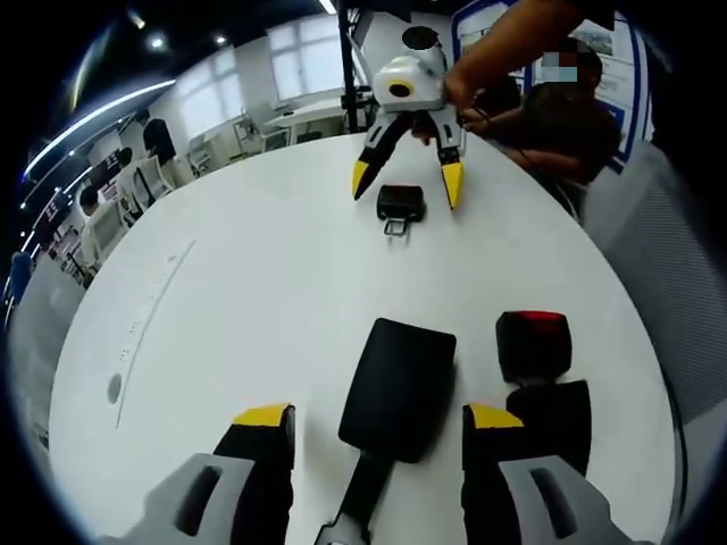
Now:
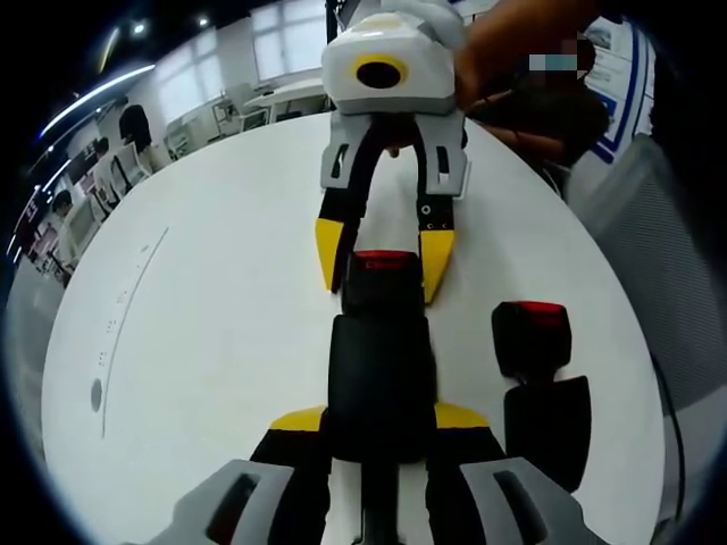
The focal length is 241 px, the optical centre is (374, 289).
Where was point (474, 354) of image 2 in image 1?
[480, 361]
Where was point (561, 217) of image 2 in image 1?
[569, 233]
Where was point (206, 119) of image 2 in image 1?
[227, 137]
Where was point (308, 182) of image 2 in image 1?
[330, 202]
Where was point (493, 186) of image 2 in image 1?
[504, 206]
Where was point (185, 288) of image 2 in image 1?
[212, 296]
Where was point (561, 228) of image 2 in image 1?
[569, 244]
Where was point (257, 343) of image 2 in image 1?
[280, 346]
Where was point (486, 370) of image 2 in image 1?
[489, 374]
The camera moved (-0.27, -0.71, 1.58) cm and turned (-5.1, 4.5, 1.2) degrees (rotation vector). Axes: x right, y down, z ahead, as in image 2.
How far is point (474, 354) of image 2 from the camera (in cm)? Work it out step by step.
Match in image 1: (480, 361)
Lens distortion: too large to triangulate
Depth by eye ≈ 13.7 cm
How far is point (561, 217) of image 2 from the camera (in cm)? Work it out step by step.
Match in image 1: (569, 233)
Lens distortion: too large to triangulate
Depth by eye ≈ 21.9 cm
